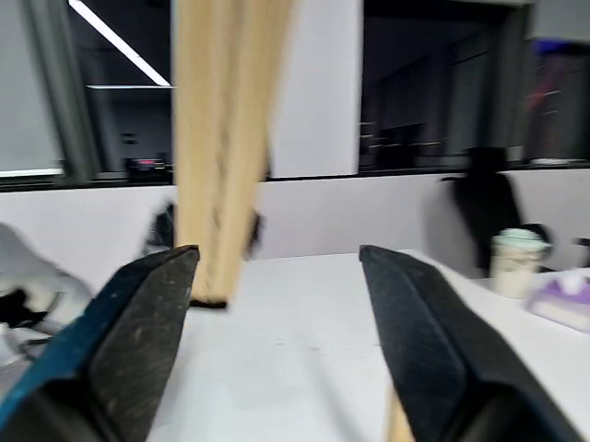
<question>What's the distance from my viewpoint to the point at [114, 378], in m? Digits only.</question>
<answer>0.057</answer>
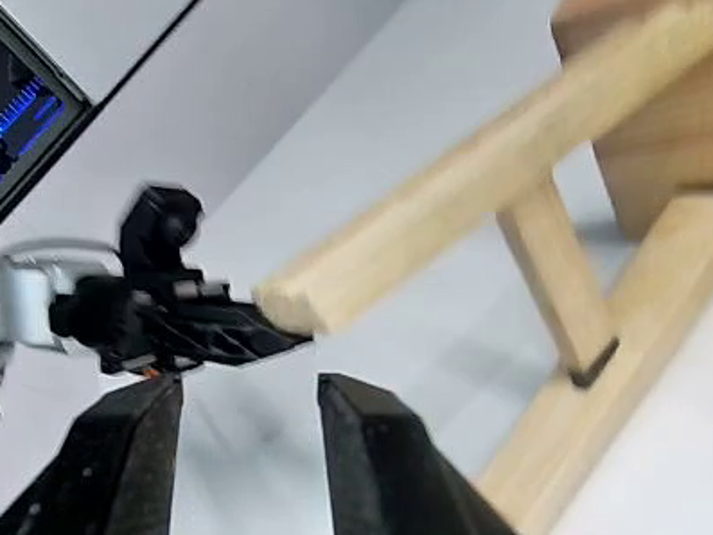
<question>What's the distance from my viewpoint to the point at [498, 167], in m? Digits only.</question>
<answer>0.212</answer>
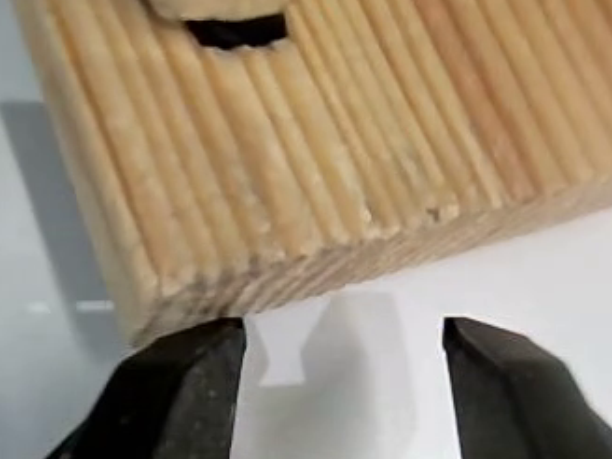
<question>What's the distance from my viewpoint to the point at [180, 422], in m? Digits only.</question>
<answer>0.069</answer>
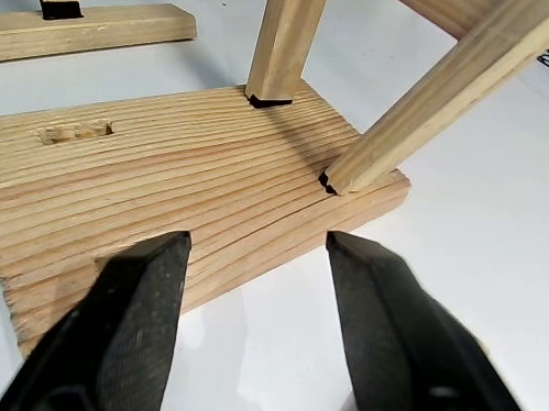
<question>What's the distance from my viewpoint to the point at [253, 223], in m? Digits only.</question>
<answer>0.170</answer>
